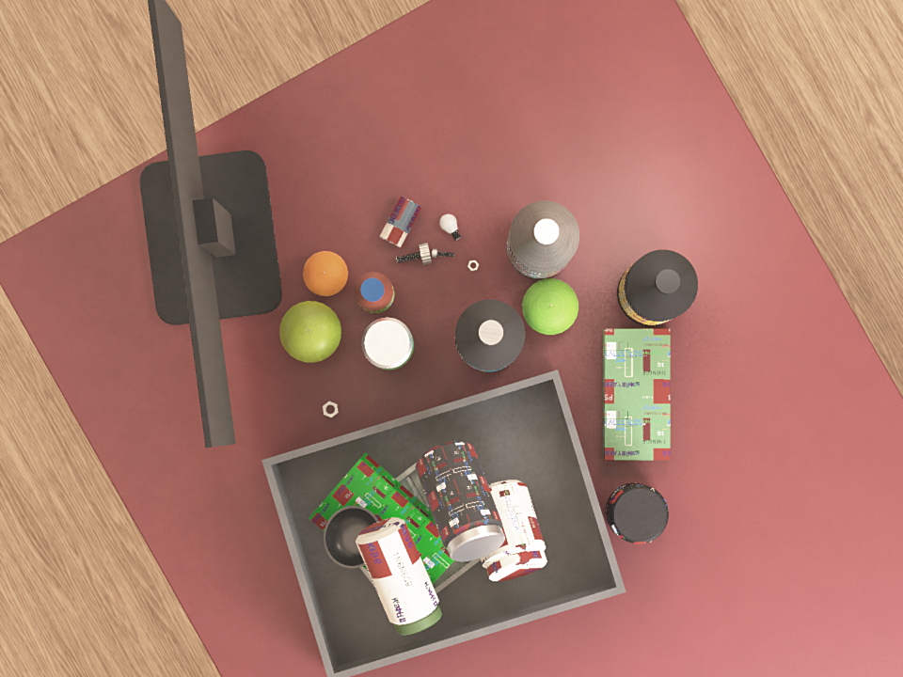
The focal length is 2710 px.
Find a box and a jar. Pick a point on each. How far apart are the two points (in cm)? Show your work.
Box: pixel (636, 394), depth ~ 358.2 cm
Jar: pixel (637, 512), depth ~ 349.8 cm
Gap across the image ~ 15.1 cm
Depth gap = 358.2 - 349.8 = 8.4 cm
Distance = sqrt(gap across the image**2 + depth gap**2) = sqrt(15.1**2 + 8.4**2) = 17.3 cm
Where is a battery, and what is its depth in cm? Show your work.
Location: (401, 222)
Edge pixels: (390, 241), (411, 201)
Size in the image = sqrt((411 - 390)**2 + (241 - 201)**2) = 45 px
Actual size ~ 6.1 cm
Distance from the camera = focal length * actual size / size in the image = 2710 * 6.1 / 45 = 367.4 cm
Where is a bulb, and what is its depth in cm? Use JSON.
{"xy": [450, 226], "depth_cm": 360.6}
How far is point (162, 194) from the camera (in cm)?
361.9
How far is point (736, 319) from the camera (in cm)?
362.3
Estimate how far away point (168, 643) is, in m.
4.400
